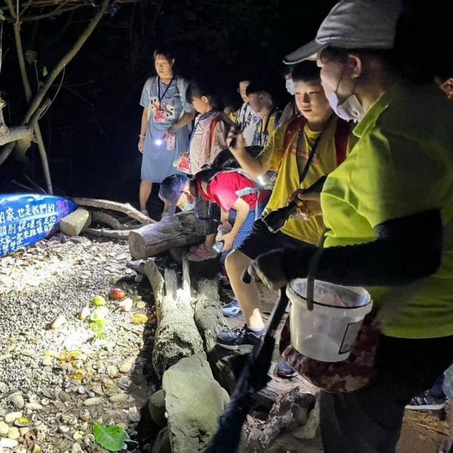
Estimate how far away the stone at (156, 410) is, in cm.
309.2
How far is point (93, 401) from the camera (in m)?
3.343
